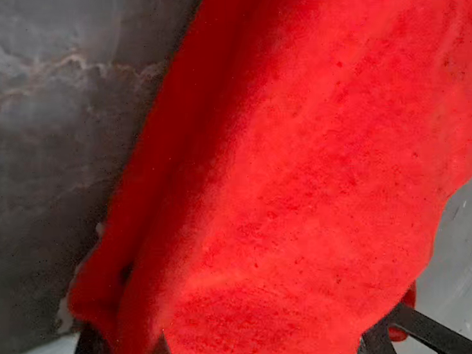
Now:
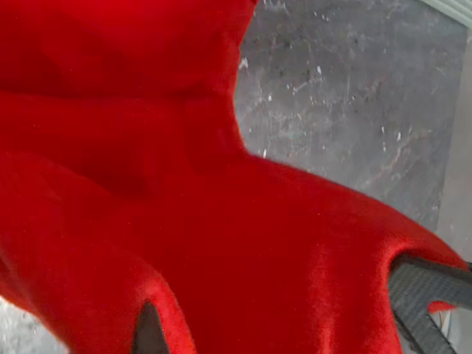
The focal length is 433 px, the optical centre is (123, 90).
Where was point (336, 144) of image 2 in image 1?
[444, 279]
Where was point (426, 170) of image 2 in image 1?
out of view
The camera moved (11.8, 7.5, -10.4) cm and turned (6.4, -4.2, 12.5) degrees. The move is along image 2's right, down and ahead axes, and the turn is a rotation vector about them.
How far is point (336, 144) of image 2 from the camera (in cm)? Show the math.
In image 1: (444, 279)
Lens distortion: small, but non-square pixels can throw off triangulation
Depth ≈ 44.0 cm
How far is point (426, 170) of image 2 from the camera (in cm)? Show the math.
In image 1: out of view, so can't triangulate
Depth ≈ 59.3 cm
